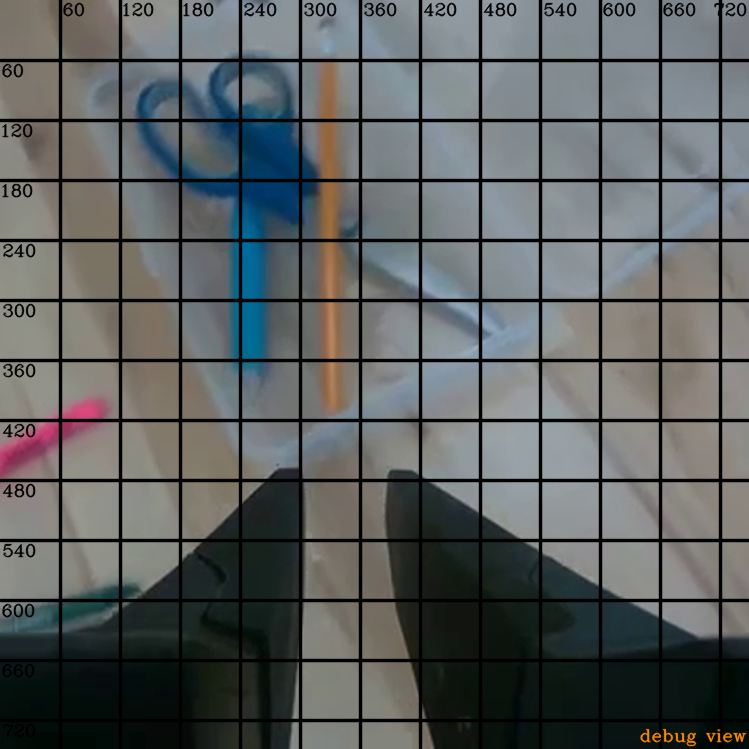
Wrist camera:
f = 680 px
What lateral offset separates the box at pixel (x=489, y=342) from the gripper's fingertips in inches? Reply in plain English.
The left/right displacement of the box at pixel (x=489, y=342) relative to the tool tip is 2.9 in right.
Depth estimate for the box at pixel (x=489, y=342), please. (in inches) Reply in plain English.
The camera depth at the box at pixel (x=489, y=342) is 10.8 in.
